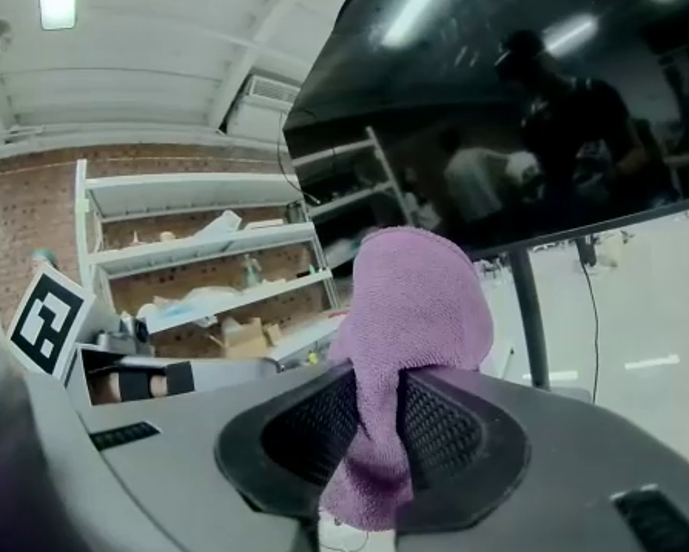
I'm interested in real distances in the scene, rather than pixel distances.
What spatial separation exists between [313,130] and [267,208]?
1.661 m

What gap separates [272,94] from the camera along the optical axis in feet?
5.368

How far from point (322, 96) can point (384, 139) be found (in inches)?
12.42

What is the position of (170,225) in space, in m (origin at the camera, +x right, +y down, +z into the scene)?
(-1.460, -0.369, 1.729)

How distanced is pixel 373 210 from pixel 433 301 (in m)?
0.529

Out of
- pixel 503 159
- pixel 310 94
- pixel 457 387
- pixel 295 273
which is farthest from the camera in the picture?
pixel 295 273

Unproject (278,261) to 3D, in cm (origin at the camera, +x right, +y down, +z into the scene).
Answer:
(-68.2, -14.2, 239.6)

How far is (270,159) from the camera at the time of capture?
2.391m

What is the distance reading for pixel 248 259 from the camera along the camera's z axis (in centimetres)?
195.8

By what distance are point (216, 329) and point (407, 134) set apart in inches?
81.52

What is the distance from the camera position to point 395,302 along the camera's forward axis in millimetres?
101

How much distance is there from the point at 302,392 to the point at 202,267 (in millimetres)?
2179

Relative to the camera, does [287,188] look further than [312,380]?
Yes

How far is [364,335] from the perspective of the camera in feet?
0.339

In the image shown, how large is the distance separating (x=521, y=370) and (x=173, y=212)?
2911mm

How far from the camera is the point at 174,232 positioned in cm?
175.4

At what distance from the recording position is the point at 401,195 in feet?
1.627

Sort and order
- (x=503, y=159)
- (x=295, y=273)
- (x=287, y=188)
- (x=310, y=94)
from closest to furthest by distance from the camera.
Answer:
(x=503, y=159), (x=310, y=94), (x=287, y=188), (x=295, y=273)

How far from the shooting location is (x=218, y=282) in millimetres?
1977

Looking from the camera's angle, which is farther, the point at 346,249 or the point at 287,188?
the point at 287,188

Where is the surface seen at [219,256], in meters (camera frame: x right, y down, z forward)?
(-1.107, -0.148, 1.989)

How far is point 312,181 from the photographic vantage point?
32.55 inches

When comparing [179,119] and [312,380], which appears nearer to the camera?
[312,380]
